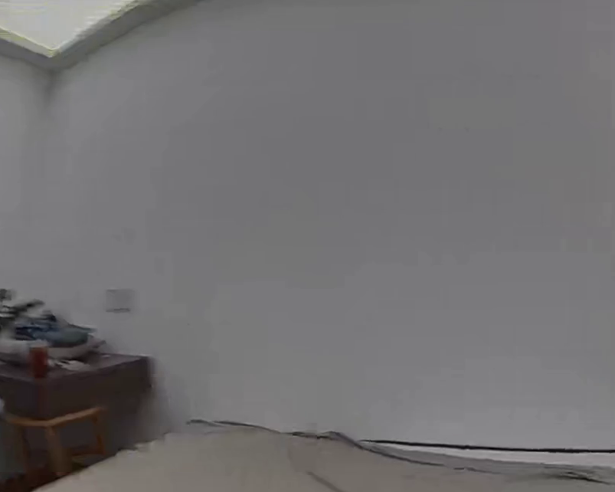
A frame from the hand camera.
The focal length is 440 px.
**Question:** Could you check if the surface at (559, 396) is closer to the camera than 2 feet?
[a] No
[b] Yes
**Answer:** a

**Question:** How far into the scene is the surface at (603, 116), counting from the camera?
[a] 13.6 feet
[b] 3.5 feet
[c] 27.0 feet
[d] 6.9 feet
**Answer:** b

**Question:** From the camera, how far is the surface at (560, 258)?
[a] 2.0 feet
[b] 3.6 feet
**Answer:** b

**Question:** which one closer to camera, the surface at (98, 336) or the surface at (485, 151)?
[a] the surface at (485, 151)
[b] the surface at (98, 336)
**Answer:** a

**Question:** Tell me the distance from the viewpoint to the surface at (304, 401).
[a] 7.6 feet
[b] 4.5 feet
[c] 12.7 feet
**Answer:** b

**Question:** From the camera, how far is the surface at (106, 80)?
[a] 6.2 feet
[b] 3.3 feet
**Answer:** a

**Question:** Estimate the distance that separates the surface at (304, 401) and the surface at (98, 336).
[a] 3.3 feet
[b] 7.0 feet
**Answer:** a

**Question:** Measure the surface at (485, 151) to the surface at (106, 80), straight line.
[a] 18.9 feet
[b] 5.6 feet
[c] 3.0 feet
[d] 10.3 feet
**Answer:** b

